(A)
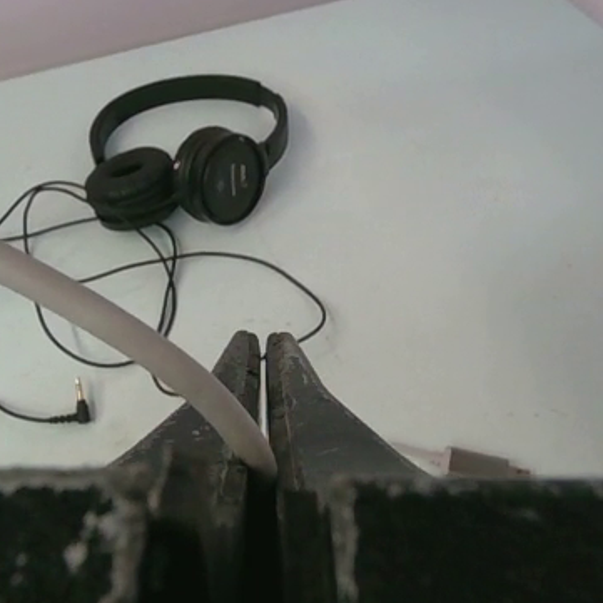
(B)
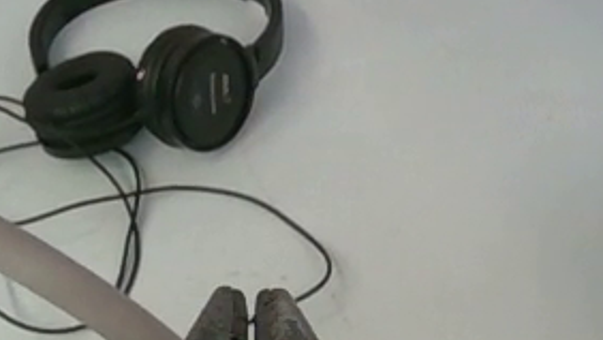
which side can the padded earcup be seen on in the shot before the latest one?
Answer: left
